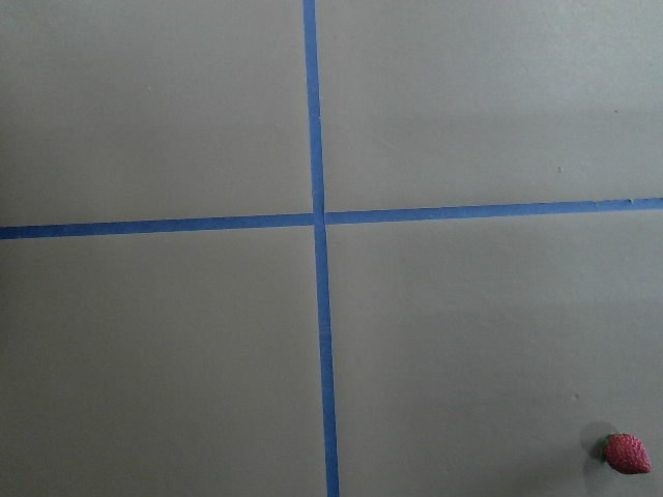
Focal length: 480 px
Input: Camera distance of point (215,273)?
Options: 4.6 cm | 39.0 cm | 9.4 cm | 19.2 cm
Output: 39.0 cm
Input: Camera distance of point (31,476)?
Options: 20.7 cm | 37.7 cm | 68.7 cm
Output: 37.7 cm
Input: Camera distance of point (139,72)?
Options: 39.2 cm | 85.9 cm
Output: 39.2 cm
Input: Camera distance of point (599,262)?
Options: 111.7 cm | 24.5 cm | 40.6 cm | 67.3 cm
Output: 40.6 cm
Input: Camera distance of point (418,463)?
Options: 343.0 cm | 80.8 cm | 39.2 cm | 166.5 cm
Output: 39.2 cm
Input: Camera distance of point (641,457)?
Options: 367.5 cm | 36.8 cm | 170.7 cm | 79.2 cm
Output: 36.8 cm
